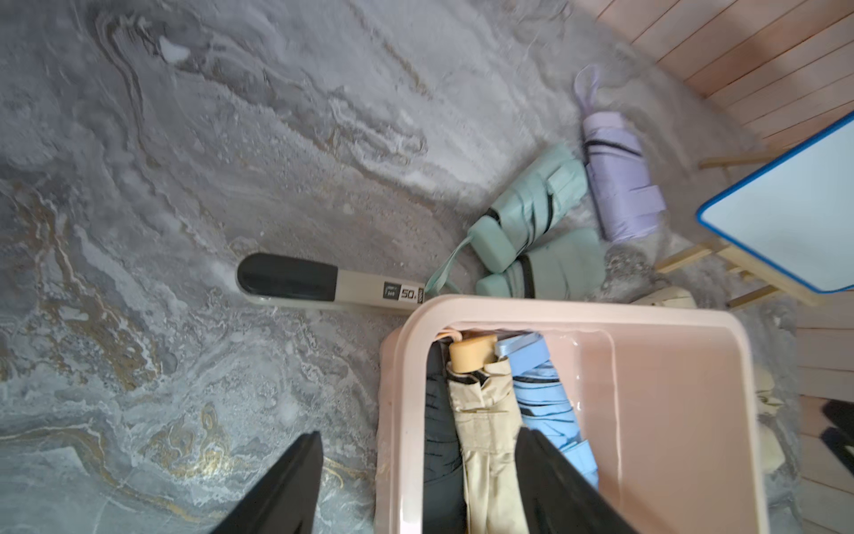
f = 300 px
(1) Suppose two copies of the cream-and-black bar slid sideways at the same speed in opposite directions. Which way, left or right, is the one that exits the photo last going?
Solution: right
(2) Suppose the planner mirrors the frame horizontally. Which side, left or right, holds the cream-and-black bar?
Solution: right
